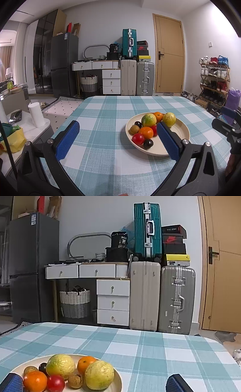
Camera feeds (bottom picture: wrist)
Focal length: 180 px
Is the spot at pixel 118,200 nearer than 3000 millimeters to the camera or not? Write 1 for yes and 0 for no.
1
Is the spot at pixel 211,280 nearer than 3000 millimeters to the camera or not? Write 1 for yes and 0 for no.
1
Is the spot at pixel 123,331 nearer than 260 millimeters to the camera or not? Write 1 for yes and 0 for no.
0
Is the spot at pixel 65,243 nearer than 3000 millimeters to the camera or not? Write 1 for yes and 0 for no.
1
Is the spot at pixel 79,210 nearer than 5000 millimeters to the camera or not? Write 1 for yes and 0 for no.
1
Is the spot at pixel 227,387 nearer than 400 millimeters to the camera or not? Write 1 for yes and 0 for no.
1
